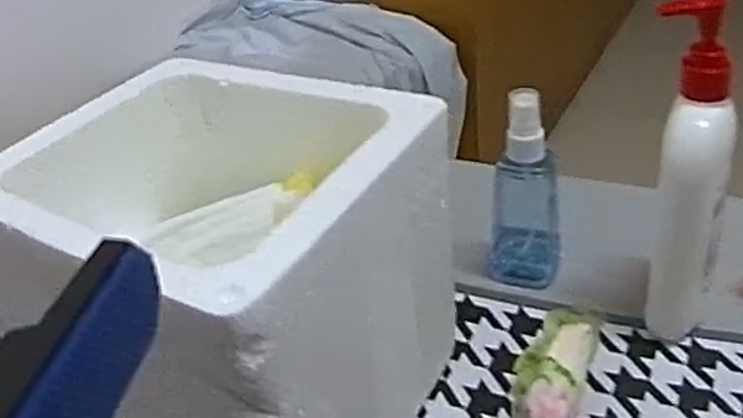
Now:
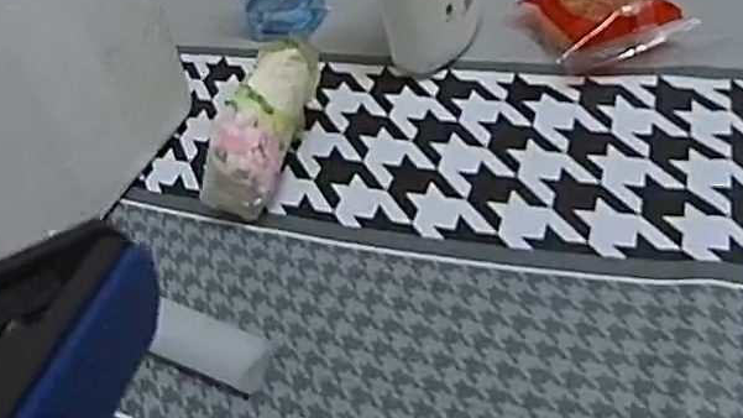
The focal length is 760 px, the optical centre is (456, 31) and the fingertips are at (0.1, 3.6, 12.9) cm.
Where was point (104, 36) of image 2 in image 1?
[420, 297]
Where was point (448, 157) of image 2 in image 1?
out of view
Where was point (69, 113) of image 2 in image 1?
[390, 376]
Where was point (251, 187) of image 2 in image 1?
out of view
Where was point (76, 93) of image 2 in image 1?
[398, 356]
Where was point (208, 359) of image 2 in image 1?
out of view
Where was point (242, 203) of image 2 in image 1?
out of view
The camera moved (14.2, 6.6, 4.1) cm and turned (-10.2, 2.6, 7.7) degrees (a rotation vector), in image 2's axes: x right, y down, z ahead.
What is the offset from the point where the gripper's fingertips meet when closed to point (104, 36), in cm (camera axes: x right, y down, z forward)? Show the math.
Same point in image 1: (420, 297)
Lens distortion: too large to triangulate
Depth by eye ≈ 32.5 cm
Right of the camera ≈ -16.3 cm
Down from the camera ≈ 0.2 cm
Offset = (right, down, depth) − fingertips = (-16.3, 0.2, 32.5) − (0.1, 3.6, 12.9) = (-16.4, -3.4, 19.6) cm
Between the fingers? no
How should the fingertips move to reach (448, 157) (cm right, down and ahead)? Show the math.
Same point in image 1: out of view, so can't triangulate
Depth by eye ≈ 33.3 cm
Right of the camera = (x − centre x) × depth ÷ focal length = (448 − 456) × 33.3 ÷ 760 = -0.4 cm
Down from the camera = (y − centre y) × depth ÷ focal length = (157 − 31) × 33.3 ÷ 760 = 5.5 cm
Offset = (right, down, depth) − fingertips = (-0.4, 5.5, 33.3) − (0.1, 3.6, 12.9) = (-0.5, 1.9, 20.4) cm
Between the fingers? no
